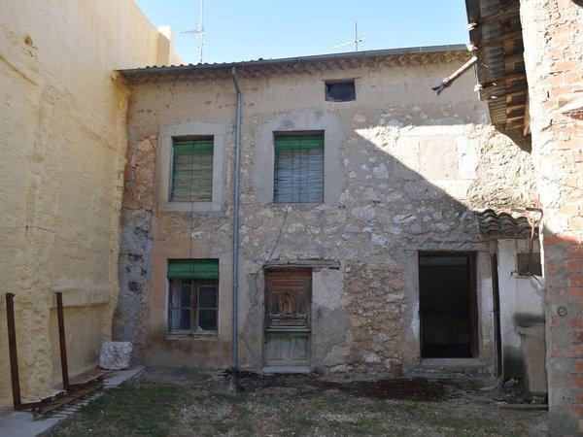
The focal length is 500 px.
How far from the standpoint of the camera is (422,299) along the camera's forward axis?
12.5m

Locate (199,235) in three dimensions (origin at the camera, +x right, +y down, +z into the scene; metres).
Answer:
(-1.62, 0.30, 8.73)

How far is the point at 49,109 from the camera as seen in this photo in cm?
677

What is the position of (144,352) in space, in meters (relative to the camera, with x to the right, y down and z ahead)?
(-2.57, 2.33, 8.65)

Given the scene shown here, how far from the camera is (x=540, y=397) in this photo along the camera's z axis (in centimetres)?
627

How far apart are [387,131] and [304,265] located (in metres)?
2.69

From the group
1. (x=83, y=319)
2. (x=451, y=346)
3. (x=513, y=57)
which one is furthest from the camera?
(x=451, y=346)

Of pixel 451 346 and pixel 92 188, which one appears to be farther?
pixel 451 346

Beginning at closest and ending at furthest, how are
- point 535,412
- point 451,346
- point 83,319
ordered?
point 535,412, point 83,319, point 451,346

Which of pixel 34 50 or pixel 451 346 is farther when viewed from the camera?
pixel 451 346

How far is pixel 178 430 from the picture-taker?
5477 millimetres

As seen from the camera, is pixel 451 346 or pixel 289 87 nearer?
pixel 289 87

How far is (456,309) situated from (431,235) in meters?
4.72

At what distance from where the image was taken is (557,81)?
3785mm

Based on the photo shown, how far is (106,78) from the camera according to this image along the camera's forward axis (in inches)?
338

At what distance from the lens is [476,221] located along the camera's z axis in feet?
26.6

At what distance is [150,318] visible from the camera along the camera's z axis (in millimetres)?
8680

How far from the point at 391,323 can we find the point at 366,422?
2.60 meters

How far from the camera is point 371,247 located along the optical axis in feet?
27.1

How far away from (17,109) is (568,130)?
239 inches

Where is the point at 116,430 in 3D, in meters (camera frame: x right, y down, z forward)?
(-1.91, 2.31, 5.39)

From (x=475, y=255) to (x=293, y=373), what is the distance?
360 centimetres

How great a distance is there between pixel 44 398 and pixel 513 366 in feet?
20.4
